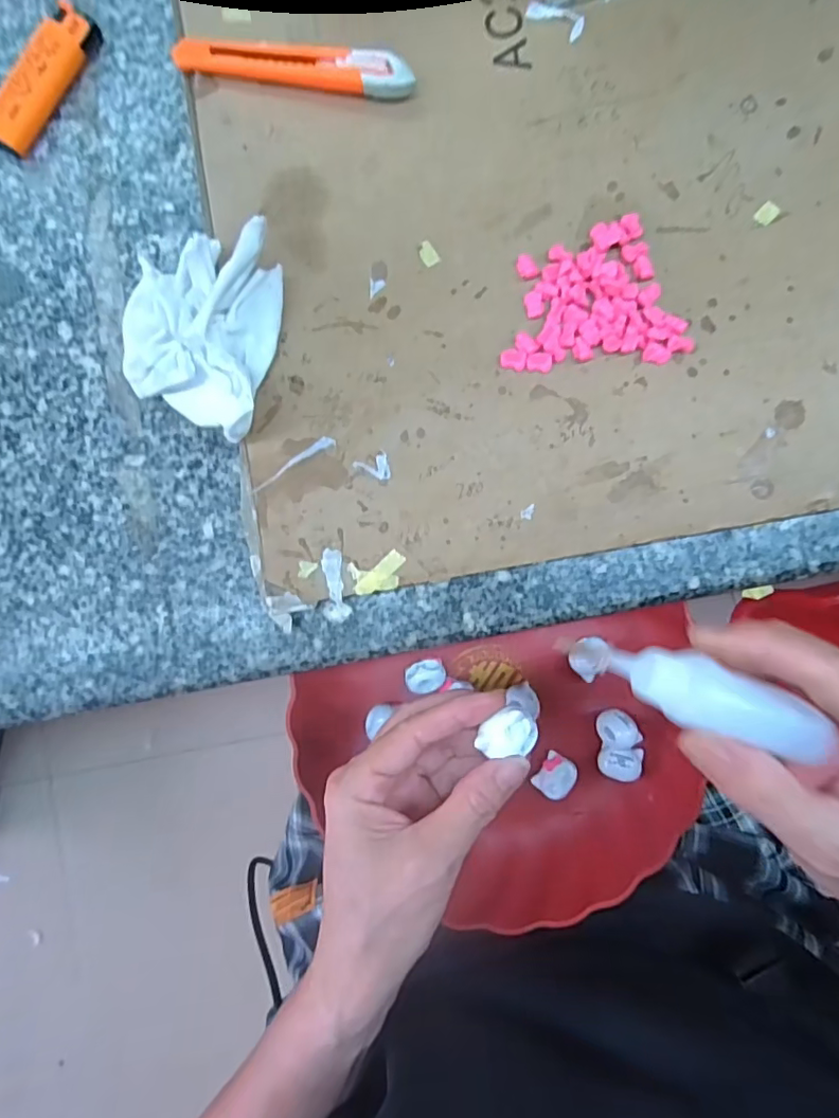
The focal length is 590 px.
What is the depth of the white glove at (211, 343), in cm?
28.0
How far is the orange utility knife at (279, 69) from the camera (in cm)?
29.4
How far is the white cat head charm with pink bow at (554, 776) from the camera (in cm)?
37.5
